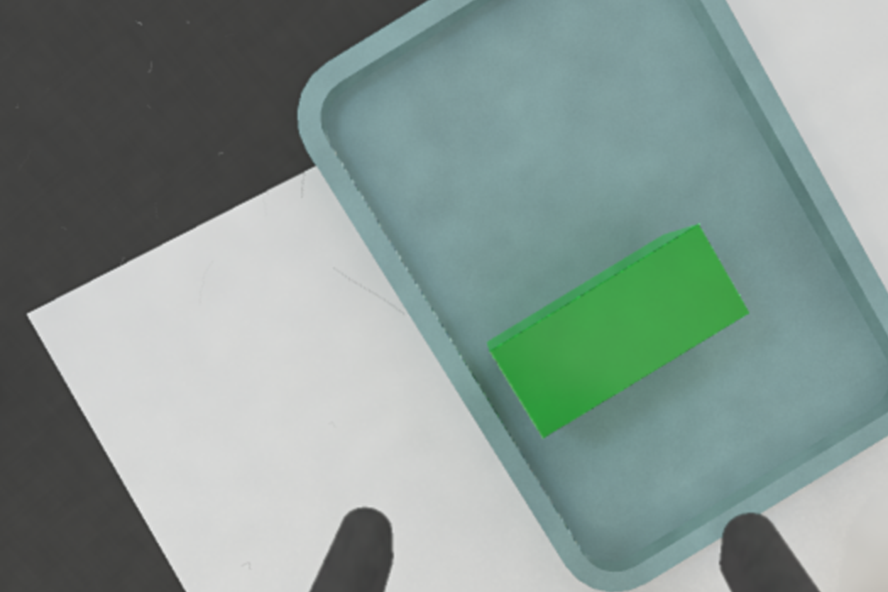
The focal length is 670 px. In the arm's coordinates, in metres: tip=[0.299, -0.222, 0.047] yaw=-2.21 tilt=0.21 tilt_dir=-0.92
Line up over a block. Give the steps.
Block: pixel (618, 328)
Spot straight below the gripper: (519, 433)
Error right in the picture: about 0.028 m
Error up in the picture: about 0.042 m
Picture right, in the arm's axes = (cos(yaw), sin(yaw)) = (cos(-2.21), sin(-2.21)) = (-0.597, -0.803)
Picture up, in the arm's axes = (-sin(yaw), cos(yaw)) = (0.803, -0.597)
Move = error right * picture right + error up * picture up = 0.028 * (-0.597, -0.803) + 0.042 * (0.803, -0.597) = (0.017, -0.048) m
Target = tip + move = (0.299, -0.222) + (0.017, -0.048) = (0.316, -0.270) m
Distance to move = sqrt(0.017^2 + (-0.048)^2) = 0.051 m
Lined up already (within 0.02 m)? 0.051 >= 0.02, so no
